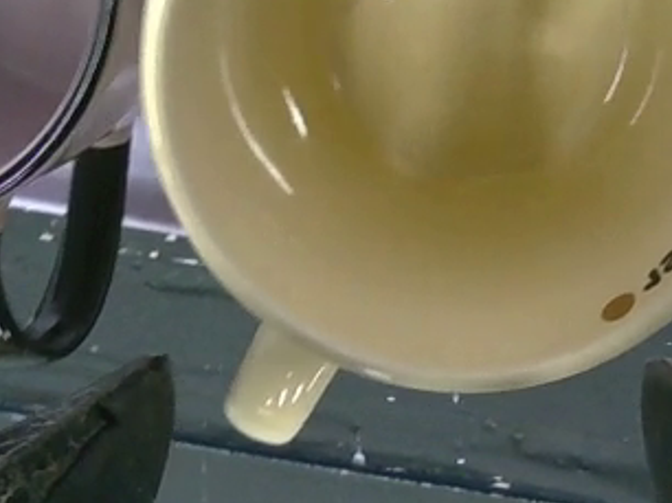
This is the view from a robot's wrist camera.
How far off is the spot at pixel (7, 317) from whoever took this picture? Approximately 14.9 cm.
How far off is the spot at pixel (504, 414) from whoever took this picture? Approximately 22.3 cm.
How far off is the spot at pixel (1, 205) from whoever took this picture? Approximately 14.1 cm.
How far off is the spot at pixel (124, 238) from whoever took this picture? Approximately 22.5 cm.
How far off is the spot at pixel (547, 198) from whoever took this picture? Approximately 15.8 cm.
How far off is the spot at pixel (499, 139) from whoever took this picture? Approximately 17.8 cm.
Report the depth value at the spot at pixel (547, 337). Approximately 11.7 cm.
